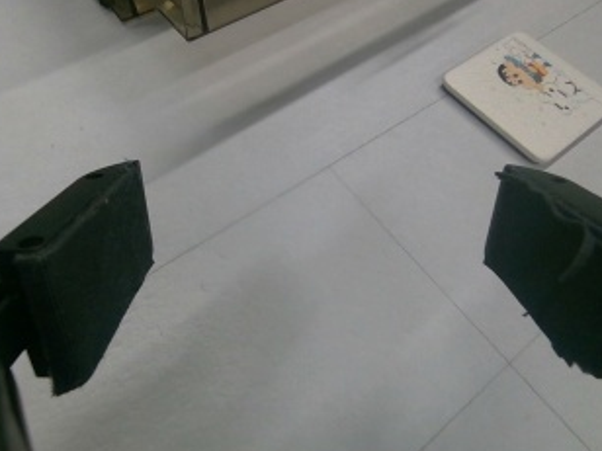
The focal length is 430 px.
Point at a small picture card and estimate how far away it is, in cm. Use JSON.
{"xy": [536, 100], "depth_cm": 18.1}
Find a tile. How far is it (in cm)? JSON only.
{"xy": [509, 426], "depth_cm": 12.7}
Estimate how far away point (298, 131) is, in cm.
17.4
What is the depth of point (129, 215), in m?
0.09
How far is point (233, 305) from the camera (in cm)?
13.9
